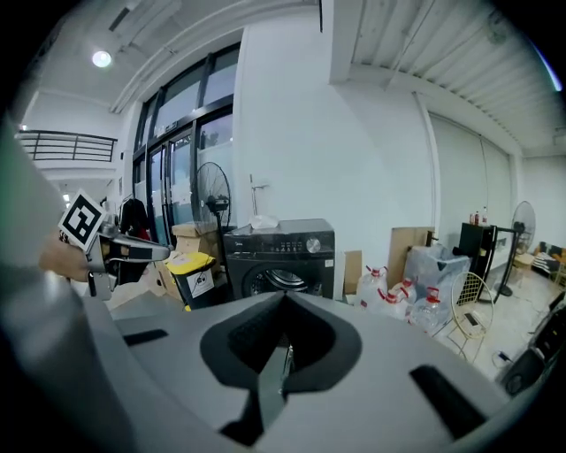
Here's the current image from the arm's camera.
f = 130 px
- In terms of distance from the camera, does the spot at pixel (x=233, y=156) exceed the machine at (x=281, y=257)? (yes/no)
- yes
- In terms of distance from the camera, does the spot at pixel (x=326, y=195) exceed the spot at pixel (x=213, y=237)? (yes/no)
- no
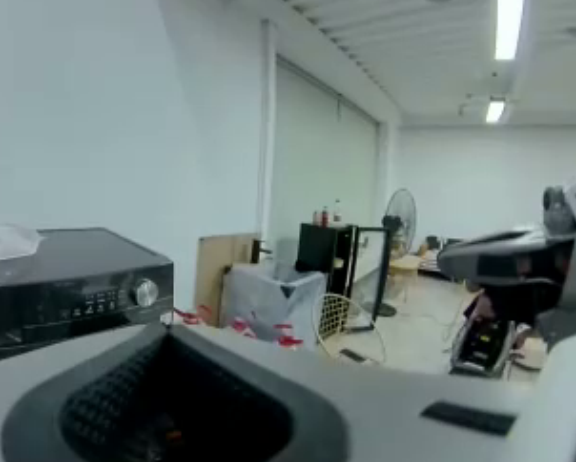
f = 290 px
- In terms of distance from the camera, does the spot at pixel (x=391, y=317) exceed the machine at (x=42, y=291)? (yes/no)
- yes
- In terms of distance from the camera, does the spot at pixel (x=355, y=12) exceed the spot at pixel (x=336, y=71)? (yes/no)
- no
